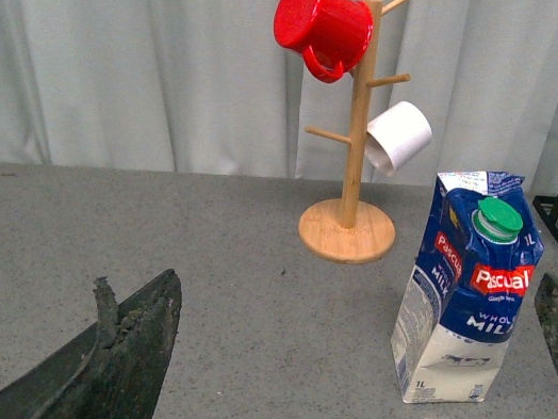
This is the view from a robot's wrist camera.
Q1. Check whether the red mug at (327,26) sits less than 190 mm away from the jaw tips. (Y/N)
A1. N

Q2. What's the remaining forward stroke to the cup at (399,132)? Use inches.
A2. approximately 15.6 in

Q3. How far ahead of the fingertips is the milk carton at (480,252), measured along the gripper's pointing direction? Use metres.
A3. approximately 0.142 m

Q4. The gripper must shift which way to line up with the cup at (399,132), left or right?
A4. right

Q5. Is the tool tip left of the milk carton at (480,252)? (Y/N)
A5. Y

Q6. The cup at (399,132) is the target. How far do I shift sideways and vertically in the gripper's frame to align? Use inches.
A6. right by 3.5 in; down by 4.1 in

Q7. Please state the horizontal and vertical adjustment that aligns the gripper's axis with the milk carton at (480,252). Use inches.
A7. right by 3.8 in; down by 3.7 in

